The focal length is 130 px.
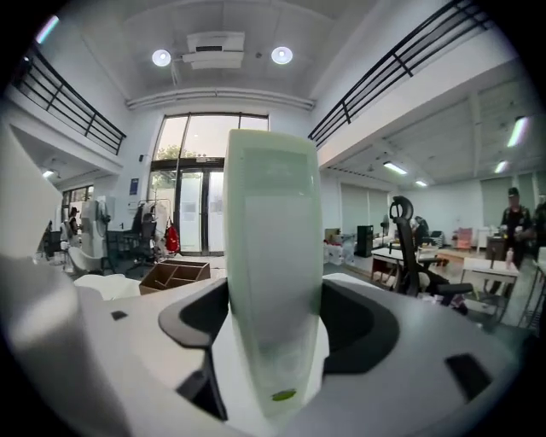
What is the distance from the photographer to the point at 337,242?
3330mm

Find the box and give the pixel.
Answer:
(274, 248)

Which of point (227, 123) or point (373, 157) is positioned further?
point (227, 123)

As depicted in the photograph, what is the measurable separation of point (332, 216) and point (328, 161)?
1.723 metres

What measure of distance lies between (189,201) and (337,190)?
4445 mm

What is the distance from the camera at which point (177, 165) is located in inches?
117.15

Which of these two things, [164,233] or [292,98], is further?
[292,98]

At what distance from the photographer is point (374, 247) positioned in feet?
12.519

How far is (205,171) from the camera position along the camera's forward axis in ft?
10.643

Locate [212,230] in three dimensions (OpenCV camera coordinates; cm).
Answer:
(-163.2, 40.5, 325.2)

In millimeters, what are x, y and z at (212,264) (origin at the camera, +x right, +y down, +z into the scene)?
(-1350, 1114, 2643)

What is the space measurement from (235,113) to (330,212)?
4453 millimetres

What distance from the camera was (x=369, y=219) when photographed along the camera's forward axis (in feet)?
13.920

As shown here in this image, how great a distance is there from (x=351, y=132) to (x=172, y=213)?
456.8 centimetres

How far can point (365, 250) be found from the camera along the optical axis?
3486 millimetres

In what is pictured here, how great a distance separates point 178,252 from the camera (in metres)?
2.959

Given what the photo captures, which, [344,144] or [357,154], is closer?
[344,144]

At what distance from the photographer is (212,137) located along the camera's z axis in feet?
10.851
